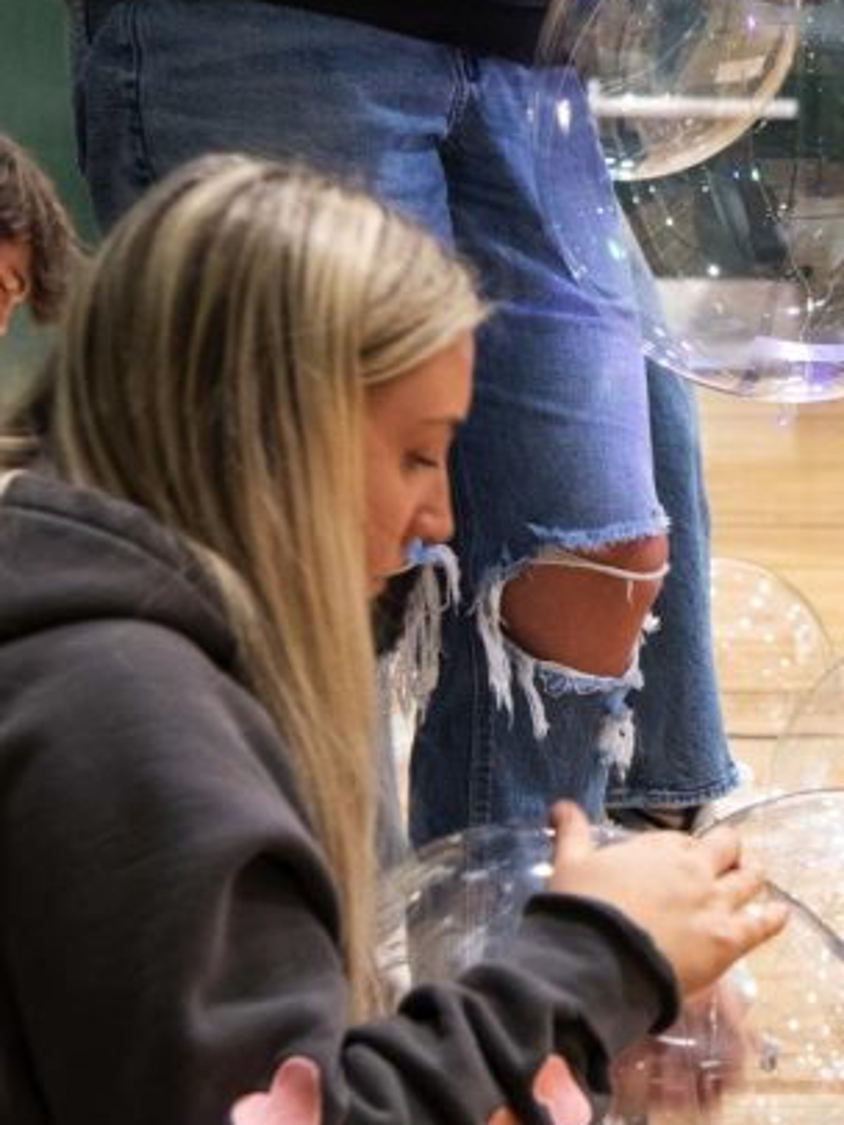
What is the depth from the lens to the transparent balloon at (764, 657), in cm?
419.9
